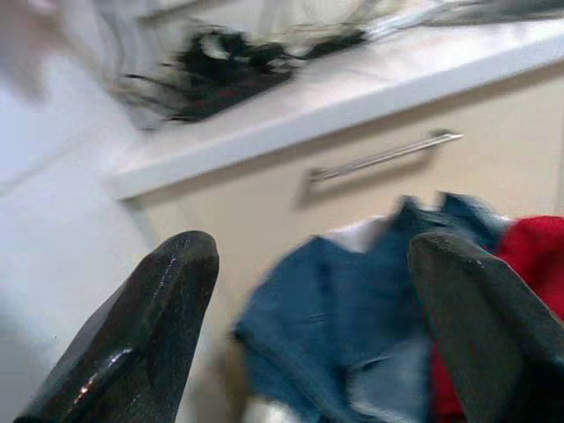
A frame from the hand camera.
Not the pixel distance, the real one: how far is the point at (x=415, y=410) from the point at (x=381, y=105)?
(a) 7.5 in (b) 13.4 in
b
Tell me the distance from the viewpoint to the point at (x=109, y=164).
(a) 33.1 in (b) 10.0 in (c) 18.2 in (d) 5.5 in
c
If you measured straight from the point at (x=101, y=179) to the point at (x=473, y=58) with a ruler, what would you get?
(a) 6.8 in (b) 18.9 in (c) 11.3 in (d) 4.1 in
b
The point at (x=372, y=157) further away than the point at (x=486, y=320)?
(a) Yes (b) No
a
How far away from the viewer does the point at (x=101, y=179) sit?
(a) 31.4 in (b) 16.9 in
b
